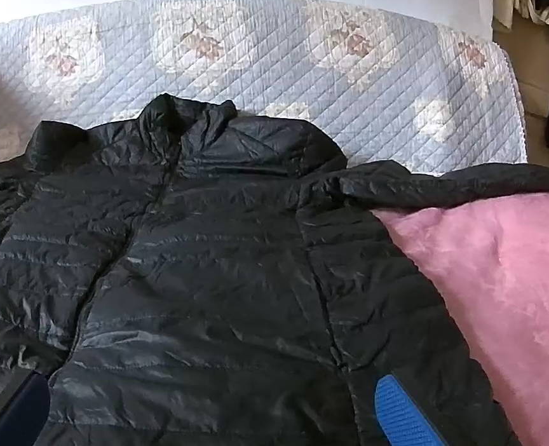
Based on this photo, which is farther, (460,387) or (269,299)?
(269,299)

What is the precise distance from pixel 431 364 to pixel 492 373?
70mm

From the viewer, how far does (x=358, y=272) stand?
326mm

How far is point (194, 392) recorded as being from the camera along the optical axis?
0.184 metres

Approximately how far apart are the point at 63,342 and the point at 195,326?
0.099 m

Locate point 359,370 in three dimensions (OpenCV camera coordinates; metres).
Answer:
(0.052, 0.085, 0.216)

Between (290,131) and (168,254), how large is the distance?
375 mm

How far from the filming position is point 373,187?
541 millimetres

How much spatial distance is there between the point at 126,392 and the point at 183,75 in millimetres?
662

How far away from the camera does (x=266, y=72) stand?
73.2 cm

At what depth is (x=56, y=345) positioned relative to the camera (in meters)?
0.233

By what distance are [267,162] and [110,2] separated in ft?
1.604

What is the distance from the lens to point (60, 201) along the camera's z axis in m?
0.479

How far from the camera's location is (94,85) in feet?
2.285

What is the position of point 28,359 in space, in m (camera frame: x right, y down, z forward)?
(-0.161, 0.090, 0.210)

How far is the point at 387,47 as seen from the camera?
0.753 meters

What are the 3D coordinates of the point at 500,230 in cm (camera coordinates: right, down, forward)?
(29.8, 0.3, 45.1)

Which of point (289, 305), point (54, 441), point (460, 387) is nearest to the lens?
point (54, 441)

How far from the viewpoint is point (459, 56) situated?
771 millimetres

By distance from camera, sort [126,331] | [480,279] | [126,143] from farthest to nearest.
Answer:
1. [126,143]
2. [480,279]
3. [126,331]

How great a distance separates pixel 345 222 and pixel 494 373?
246 mm

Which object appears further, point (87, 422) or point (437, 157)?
point (437, 157)

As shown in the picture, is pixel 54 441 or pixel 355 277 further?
pixel 355 277
